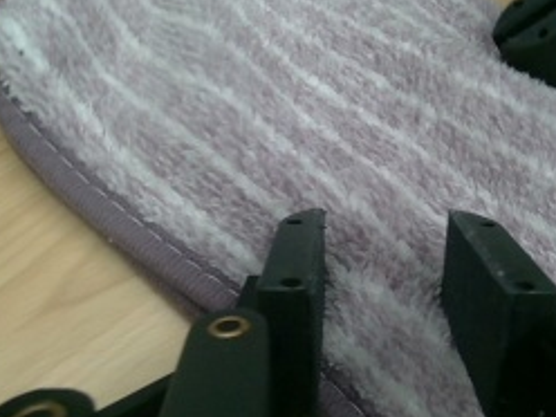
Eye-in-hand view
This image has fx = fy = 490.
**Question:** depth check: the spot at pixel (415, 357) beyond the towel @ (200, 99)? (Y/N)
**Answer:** N

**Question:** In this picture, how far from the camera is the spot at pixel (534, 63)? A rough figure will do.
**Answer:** roughly 141 millimetres

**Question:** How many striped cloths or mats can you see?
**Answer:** Just one.

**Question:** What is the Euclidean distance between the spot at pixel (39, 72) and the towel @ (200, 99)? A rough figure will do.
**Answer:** roughly 38 millimetres

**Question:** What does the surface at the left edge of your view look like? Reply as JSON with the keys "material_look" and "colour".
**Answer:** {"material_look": "wood grain", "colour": "light tan"}

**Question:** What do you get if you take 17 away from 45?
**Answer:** 28

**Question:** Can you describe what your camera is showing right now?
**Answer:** I see a fluffy, greyish-purple striped cloth or mat with a darker stitched border, lying on a light wood-look surface. My black gripper fingers reach in from the bottom of the view, and part of another black object shows at the top right corner.

